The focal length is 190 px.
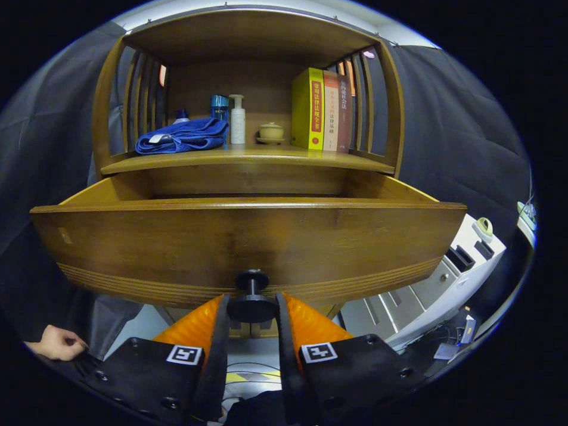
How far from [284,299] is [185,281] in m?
0.088

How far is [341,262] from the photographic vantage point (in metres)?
0.162

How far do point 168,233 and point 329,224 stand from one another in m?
0.120

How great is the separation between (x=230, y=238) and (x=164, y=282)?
8.6 centimetres

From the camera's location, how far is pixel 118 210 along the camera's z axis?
0.105 m

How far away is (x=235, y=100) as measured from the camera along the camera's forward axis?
20.12 inches

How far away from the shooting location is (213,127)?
0.404 m

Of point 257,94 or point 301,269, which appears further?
point 257,94

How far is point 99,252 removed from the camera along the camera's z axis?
11.3cm

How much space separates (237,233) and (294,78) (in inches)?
26.02

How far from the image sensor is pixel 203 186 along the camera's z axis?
1.306 ft

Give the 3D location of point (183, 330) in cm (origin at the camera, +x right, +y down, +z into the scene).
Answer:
(-5.1, 7.5, 7.5)

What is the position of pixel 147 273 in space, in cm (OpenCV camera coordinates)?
(-12.0, 6.4, 13.2)

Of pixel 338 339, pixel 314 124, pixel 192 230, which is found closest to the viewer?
pixel 338 339

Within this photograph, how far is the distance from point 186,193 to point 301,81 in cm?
50.5

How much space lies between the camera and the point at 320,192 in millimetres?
458

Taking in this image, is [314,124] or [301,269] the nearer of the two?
[301,269]

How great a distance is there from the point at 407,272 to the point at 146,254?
282 mm

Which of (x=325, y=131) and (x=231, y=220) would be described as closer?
(x=231, y=220)

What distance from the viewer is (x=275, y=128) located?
1.752 ft

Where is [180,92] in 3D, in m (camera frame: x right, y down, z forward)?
(-0.335, -0.490, 0.462)

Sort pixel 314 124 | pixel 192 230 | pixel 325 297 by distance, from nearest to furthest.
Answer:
pixel 192 230 < pixel 325 297 < pixel 314 124

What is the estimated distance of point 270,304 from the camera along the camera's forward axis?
111mm
